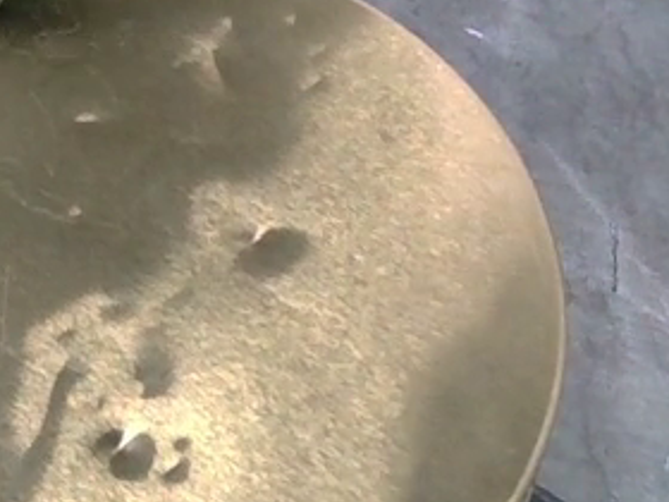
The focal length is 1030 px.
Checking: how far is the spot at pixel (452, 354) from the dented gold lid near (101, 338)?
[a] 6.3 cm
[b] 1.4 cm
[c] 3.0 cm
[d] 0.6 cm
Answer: c
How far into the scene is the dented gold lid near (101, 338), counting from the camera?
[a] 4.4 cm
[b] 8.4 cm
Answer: b
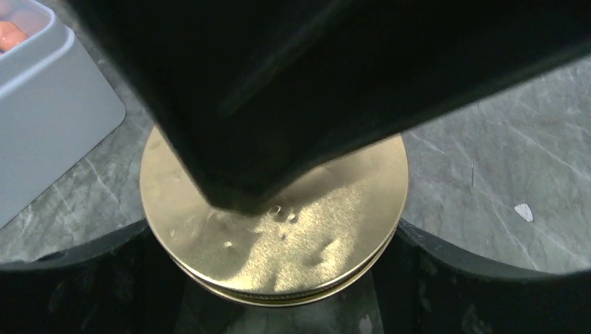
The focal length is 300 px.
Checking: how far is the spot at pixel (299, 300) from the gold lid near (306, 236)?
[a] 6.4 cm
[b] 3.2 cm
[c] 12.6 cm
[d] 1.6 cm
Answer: d
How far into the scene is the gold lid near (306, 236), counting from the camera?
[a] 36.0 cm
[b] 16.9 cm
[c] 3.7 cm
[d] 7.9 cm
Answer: d
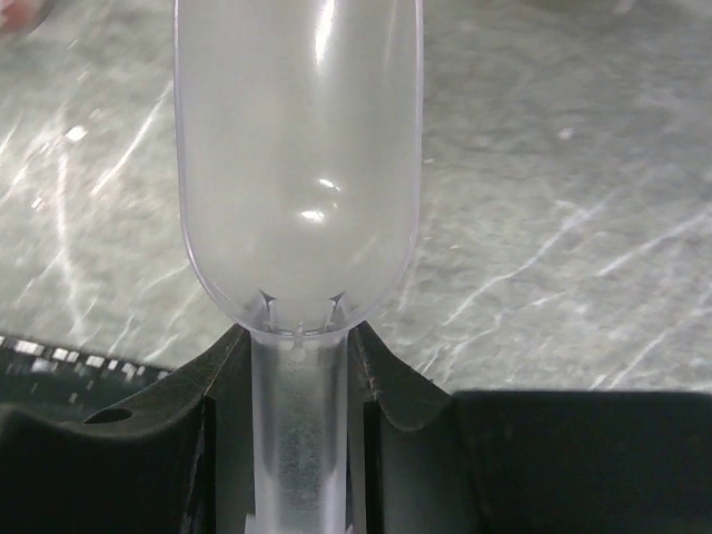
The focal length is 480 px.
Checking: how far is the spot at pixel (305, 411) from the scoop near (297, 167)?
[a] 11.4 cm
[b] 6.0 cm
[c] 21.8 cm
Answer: b
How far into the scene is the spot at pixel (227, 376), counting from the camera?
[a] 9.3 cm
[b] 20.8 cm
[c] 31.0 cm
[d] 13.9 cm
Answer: a
